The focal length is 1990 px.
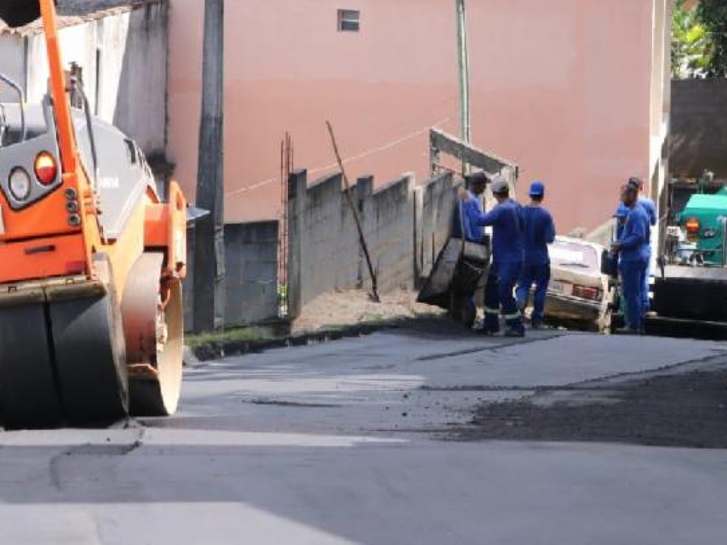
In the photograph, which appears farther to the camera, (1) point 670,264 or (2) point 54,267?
(1) point 670,264

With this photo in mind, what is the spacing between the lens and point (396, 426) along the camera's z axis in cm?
1223

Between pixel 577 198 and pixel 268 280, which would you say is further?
pixel 577 198

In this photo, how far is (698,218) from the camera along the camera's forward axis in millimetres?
26303

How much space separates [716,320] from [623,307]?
4.06 feet

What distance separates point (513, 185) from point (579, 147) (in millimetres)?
8761

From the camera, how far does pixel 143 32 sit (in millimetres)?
34179

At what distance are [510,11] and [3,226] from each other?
26.0 metres

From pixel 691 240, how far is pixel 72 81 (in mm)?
16285

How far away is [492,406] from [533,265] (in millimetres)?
7923

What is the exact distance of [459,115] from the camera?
33651 mm

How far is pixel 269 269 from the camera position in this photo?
21.8 m

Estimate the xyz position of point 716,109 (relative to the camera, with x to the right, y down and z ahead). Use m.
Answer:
(7.72, -3.57, 43.62)

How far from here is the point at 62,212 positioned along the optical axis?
10.5 m

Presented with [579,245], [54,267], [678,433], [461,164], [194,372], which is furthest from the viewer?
[461,164]

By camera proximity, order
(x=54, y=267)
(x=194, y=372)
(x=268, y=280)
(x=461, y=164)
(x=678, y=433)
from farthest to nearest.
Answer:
(x=461, y=164) > (x=268, y=280) > (x=194, y=372) > (x=678, y=433) > (x=54, y=267)

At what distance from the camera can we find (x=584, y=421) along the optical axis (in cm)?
1287

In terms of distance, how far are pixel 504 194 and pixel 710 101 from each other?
22864 millimetres

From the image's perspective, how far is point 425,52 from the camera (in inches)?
1409

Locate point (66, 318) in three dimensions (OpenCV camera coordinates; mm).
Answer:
(-1579, 242, 10561)

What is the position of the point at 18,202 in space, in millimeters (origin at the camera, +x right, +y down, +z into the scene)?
(-1819, -366, 10447)

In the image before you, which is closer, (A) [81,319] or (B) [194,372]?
(A) [81,319]

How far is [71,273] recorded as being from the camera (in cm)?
1048
